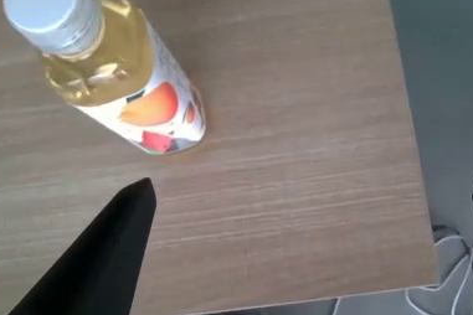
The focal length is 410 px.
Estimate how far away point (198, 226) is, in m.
0.365
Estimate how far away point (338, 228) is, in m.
0.360
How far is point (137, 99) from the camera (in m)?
0.254
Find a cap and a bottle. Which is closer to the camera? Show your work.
Cap: pixel (55, 15), depth ≈ 19.4 cm
Bottle: pixel (113, 71), depth ≈ 23.3 cm
Comparison: 19.4 < 23.3
Answer: cap
